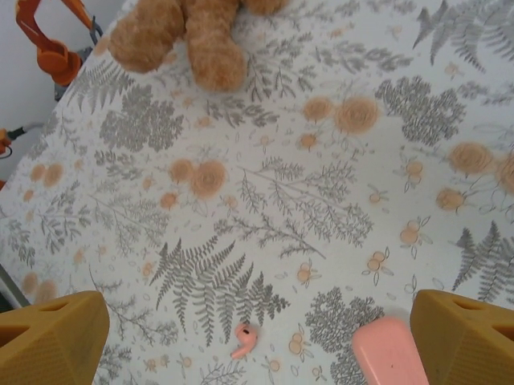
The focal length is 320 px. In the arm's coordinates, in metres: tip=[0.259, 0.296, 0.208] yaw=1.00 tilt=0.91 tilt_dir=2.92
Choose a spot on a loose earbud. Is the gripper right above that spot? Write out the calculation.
Loose earbud: at (245, 341)
Where the gripper would land: (355, 312)
Gap right in the picture ≈ -0.093 m
Gap up in the picture ≈ -0.023 m
Picture right, in the arm's axes = (cos(yaw), sin(yaw)) = (cos(1.00), sin(1.00)) = (0.540, 0.841)
Picture up, in the arm's axes = (-sin(yaw), cos(yaw)) = (-0.841, 0.540)
Move = gap right × picture right + gap up × picture up = -0.093 × (0.540, 0.841) + (-0.023) × (-0.841, 0.540) = (-0.031, -0.091) m
Target = tip + move = (0.259, 0.296) + (-0.031, -0.091) = (0.228, 0.205) m
Distance to move = √((-0.031)² + (-0.091)²) = 0.096 m
Lined up (within 0.02 m)? 0.096 ≥ 0.02, so no
